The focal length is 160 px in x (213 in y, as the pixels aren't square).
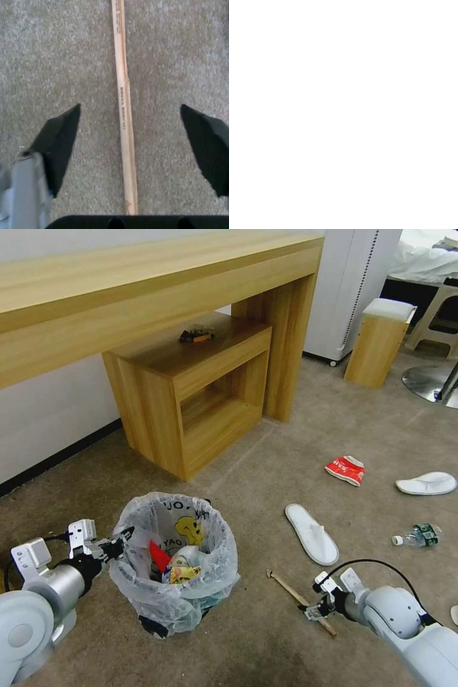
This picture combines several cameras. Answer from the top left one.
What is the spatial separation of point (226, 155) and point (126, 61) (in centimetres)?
13.8

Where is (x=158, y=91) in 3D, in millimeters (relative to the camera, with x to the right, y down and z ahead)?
(55, -21, 190)

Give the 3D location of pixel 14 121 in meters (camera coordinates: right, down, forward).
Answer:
(-0.122, 0.006, 0.191)

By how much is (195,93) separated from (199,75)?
0.018 meters

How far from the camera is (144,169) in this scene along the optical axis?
0.611 ft

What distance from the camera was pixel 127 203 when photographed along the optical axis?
16.9 cm

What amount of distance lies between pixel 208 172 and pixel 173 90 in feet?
0.347

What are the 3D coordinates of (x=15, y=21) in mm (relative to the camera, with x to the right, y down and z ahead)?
(-125, -88, 197)

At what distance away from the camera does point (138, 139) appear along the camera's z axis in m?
0.188

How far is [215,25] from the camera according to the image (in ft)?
0.634

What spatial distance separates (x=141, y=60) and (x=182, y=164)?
0.354 feet

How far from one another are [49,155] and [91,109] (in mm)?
113

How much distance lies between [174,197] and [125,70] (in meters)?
0.129

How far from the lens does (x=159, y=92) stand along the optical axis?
0.190 meters

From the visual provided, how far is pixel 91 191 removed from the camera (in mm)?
187

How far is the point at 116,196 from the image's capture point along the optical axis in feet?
0.611

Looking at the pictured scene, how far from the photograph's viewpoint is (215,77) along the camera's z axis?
0.622ft

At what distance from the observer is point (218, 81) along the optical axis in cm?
18.9
